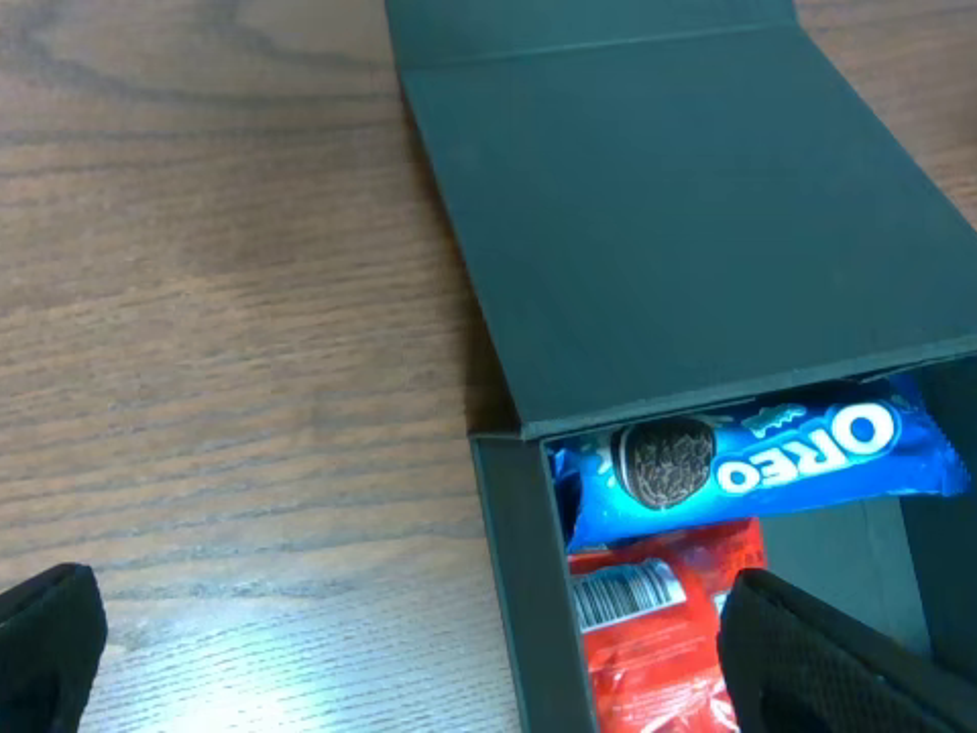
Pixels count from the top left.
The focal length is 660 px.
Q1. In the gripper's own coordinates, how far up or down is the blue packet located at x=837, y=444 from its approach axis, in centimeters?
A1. down by 7.0 cm

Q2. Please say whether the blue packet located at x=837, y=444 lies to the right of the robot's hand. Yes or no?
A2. yes

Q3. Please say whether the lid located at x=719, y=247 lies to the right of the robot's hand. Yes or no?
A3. yes

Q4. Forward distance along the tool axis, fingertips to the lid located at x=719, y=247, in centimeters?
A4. 16.8 cm

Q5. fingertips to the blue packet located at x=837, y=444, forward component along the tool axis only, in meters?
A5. 0.150 m

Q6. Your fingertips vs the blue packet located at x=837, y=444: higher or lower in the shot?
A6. lower

